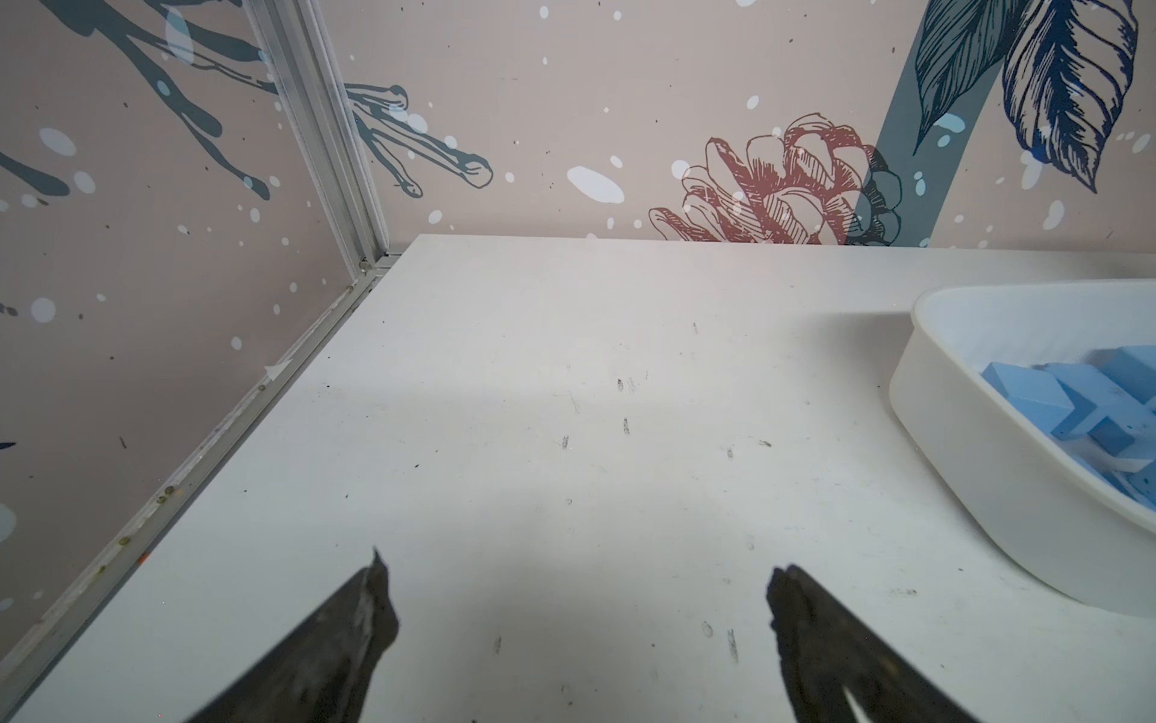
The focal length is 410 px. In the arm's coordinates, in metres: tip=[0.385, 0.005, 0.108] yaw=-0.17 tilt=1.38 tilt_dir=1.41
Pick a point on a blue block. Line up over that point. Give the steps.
Blue block: pixel (1029, 387)
Going straight down, the gripper lands at: (578, 709)
Gap right in the image ≈ 0.259 m
Gap up in the image ≈ 0.128 m
Image right, in the arm's axes = (cos(yaw), sin(yaw)) = (cos(-0.17), sin(-0.17)) = (0.986, -0.169)
Image up, in the arm's axes = (-sin(yaw), cos(yaw)) = (0.169, 0.986)
Move = gap right · image right + gap up · image up = 0.259 · (0.986, -0.169) + 0.128 · (0.169, 0.986) = (0.277, 0.082) m
New position = tip + move = (0.385, 0.005) + (0.277, 0.082) = (0.662, 0.087) m
Distance to move = √(0.277² + 0.082²) = 0.289 m
Already lined up (within 0.02 m)? 0.289 ≥ 0.02, so no
